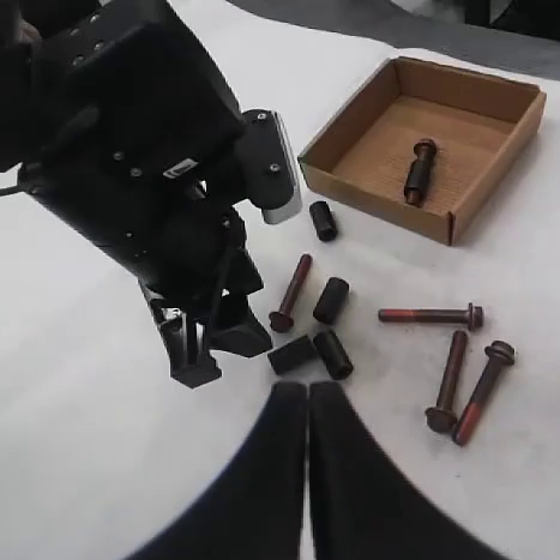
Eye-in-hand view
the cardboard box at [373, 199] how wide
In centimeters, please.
15.6

